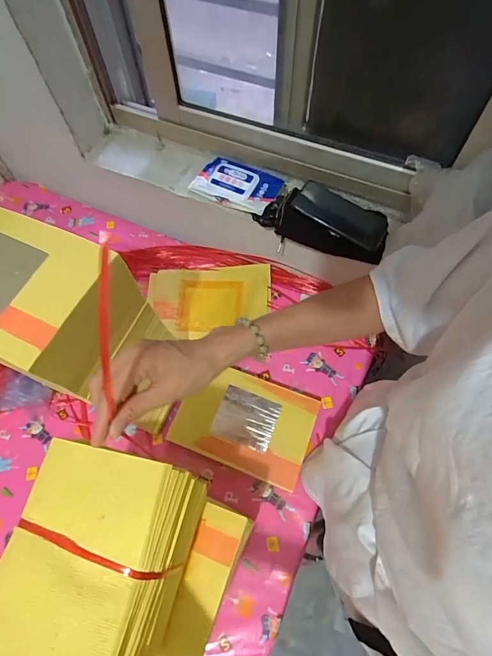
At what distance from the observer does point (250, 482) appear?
61.8 centimetres

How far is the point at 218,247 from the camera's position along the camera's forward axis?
800mm

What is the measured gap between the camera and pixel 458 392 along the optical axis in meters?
0.244

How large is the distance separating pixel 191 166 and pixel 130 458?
2.115 feet

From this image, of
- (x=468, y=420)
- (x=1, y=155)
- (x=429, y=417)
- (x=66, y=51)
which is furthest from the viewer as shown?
(x=1, y=155)

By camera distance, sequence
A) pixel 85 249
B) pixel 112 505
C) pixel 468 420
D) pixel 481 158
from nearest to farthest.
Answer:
pixel 468 420 < pixel 112 505 < pixel 85 249 < pixel 481 158

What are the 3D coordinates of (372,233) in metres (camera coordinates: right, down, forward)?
(0.263, -0.196, 0.765)

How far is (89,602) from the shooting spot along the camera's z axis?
276mm

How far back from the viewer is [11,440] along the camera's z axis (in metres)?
0.655

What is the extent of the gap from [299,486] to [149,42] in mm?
801

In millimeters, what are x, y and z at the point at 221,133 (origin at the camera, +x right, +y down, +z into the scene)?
(-47, -369, 696)

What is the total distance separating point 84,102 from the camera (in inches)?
29.36

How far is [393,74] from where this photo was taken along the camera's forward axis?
30.98 inches

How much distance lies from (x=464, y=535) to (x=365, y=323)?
0.228m

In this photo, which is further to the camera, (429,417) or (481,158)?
(481,158)

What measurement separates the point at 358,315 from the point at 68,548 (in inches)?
13.46

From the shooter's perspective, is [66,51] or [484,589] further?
[66,51]

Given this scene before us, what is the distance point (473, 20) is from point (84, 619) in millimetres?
1055

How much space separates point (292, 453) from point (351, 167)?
1.607ft

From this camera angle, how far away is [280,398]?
2.099 feet

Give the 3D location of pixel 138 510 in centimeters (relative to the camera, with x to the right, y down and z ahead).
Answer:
(-8.8, 15.0, 30.1)

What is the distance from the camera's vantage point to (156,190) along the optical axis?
76.2 cm
